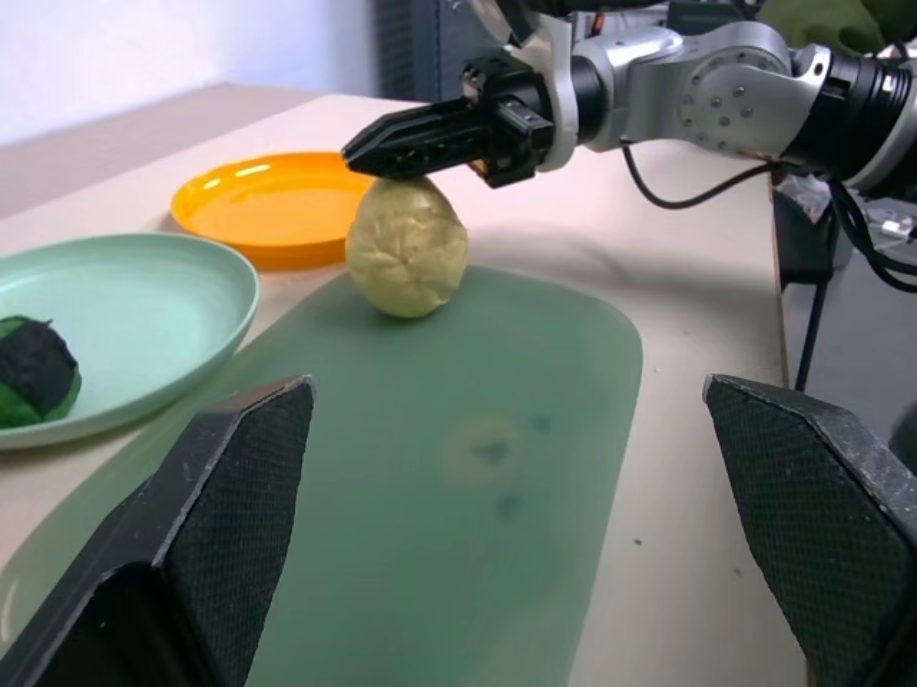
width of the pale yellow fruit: 7.0cm.
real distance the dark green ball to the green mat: 19.8cm.
